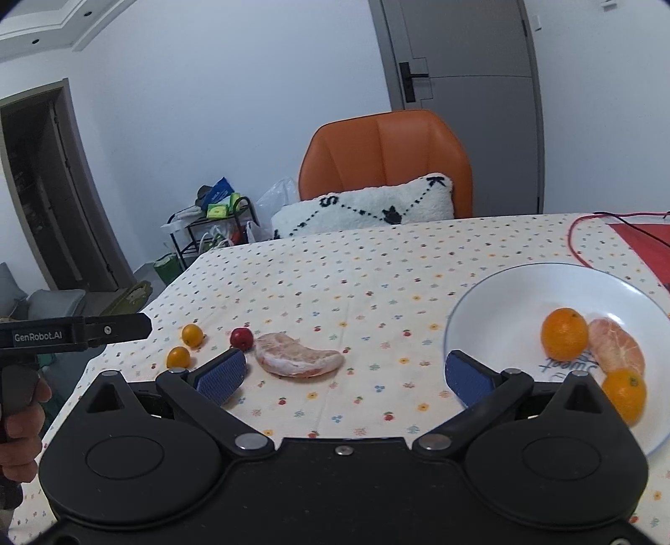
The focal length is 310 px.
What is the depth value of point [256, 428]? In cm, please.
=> 21.6
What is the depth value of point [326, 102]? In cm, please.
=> 159.2
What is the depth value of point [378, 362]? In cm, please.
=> 25.3
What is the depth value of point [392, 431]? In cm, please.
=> 19.4
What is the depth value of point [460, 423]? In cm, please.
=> 6.2
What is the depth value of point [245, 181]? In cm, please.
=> 194.3
